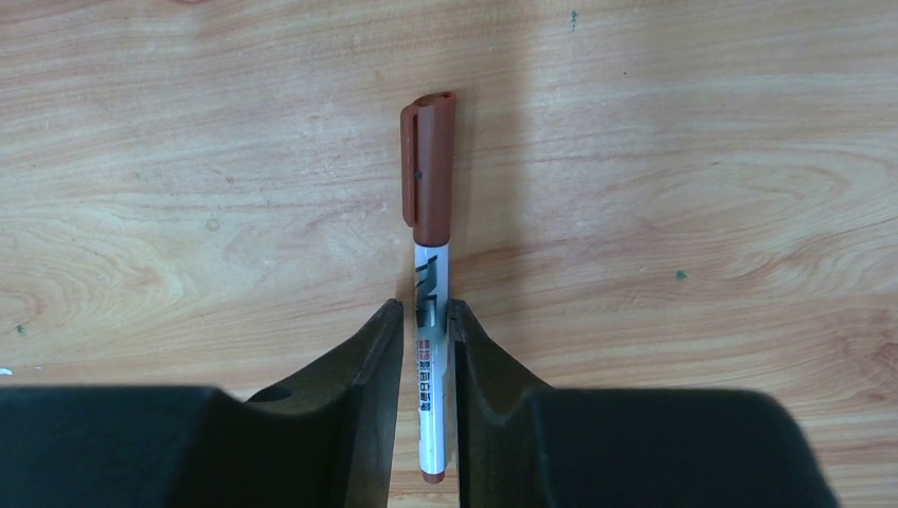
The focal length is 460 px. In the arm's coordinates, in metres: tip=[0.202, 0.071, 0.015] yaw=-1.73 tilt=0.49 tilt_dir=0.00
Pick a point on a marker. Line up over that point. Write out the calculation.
Marker: at (429, 286)
Where the gripper would land: (426, 311)
Gap right in the picture ≈ 0.002 m
Gap up in the picture ≈ 0.013 m
Picture right, in the arm's axes = (cos(yaw), sin(yaw)) = (cos(-1.73), sin(-1.73)) = (-0.159, -0.987)
Picture up, in the arm's axes = (-sin(yaw), cos(yaw)) = (0.987, -0.159)
Move = gap right * picture right + gap up * picture up = 0.002 * (-0.159, -0.987) + 0.013 * (0.987, -0.159) = (0.013, -0.004) m
Target = tip + move = (0.202, 0.071) + (0.013, -0.004) = (0.215, 0.067) m
Length of the move = sqrt(0.013^2 + (-0.004)^2) = 0.014 m
Lined up before the move (within 0.02 m)? 0.014 < 0.02, so yes
